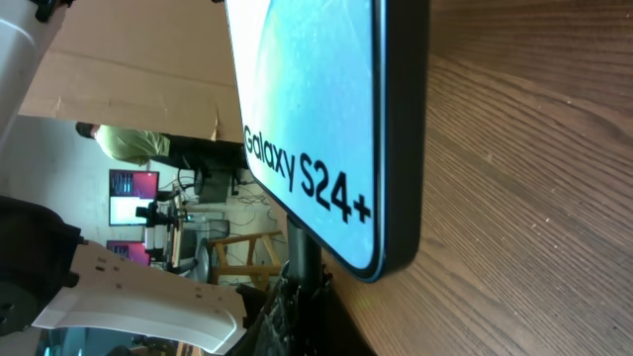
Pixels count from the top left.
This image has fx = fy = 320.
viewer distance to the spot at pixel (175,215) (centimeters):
221.0
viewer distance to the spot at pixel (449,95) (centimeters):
32.9
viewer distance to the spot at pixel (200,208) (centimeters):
343.4
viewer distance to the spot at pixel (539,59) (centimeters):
25.4
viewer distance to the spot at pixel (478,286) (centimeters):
28.5
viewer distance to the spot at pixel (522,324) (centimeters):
25.0
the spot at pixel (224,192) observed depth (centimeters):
350.5
